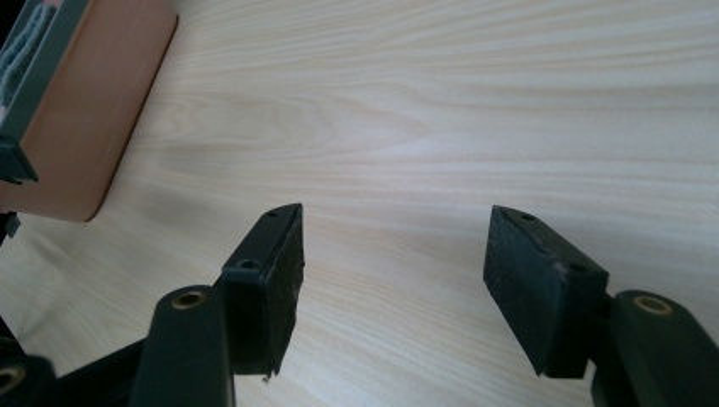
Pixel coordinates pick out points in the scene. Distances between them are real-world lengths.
measured distance point 192,102 to point 329,111: 167 mm
distance from point 222,306 to point 426,197: 115 mm
point 453,380 z distance from camera: 135 mm
viewer distance to point 551,204: 134 mm
point 321,131 depth from viewpoint: 216 mm
nearer item, point 192,102 vs point 222,306: Point 222,306
which nearer point 426,197 vs point 329,111: Point 426,197
